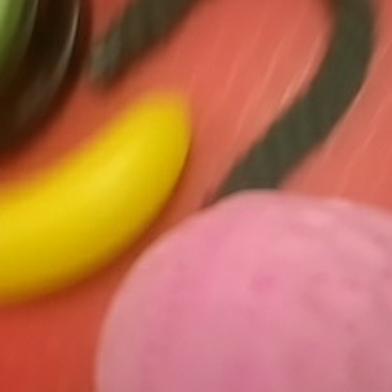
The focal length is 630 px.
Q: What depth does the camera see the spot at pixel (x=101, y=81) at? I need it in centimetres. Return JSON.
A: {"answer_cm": 19.3}
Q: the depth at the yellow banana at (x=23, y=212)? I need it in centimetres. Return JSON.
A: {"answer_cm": 17.8}
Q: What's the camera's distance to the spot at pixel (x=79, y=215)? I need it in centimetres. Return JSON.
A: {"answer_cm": 17.6}
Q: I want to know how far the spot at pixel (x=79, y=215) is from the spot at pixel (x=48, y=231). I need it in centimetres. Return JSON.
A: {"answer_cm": 0.9}
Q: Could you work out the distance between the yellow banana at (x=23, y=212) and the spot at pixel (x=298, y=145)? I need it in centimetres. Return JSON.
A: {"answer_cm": 7.8}
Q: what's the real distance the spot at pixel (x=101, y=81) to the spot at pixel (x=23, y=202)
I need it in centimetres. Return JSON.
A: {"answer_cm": 4.2}
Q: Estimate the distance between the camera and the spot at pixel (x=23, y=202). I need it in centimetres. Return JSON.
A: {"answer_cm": 17.9}
